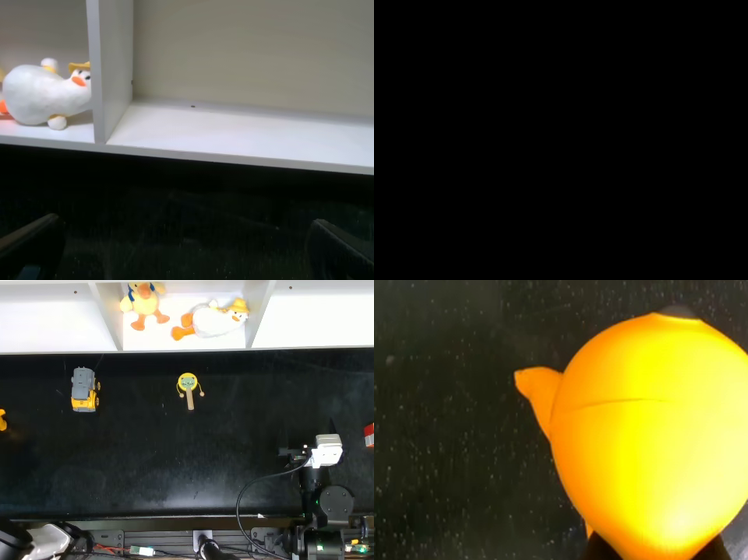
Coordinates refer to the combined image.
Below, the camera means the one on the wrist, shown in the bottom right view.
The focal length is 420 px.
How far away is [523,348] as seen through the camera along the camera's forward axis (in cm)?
21.8

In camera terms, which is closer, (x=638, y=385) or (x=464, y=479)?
(x=638, y=385)

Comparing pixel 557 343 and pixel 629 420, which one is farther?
pixel 557 343

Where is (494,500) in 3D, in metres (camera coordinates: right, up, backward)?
(-0.030, -0.038, -0.211)

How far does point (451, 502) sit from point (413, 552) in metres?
0.028

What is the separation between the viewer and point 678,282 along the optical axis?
0.209 m

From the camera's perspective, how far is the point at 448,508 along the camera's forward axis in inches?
8.41

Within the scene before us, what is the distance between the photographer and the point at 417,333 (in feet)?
0.747

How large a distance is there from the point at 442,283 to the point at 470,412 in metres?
0.072

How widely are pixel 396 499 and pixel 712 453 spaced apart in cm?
18.5

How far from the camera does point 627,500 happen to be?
7.0cm

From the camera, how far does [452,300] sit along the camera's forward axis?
0.227 m

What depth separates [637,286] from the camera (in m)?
0.212

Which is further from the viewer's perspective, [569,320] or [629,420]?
[569,320]

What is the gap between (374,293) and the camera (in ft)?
0.769

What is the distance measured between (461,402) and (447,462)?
30 mm

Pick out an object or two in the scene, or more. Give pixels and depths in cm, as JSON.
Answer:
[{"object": "orange toy", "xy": [658, 458], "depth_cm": 6.8}]

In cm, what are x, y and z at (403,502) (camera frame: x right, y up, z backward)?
(-7.4, -3.9, -21.8)
